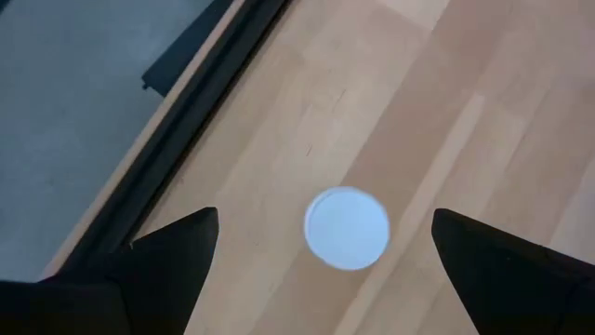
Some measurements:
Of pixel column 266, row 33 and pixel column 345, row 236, pixel column 266, row 33 is lower.
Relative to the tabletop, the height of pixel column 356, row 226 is 0.07 m.
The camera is 0.21 m above the tabletop.
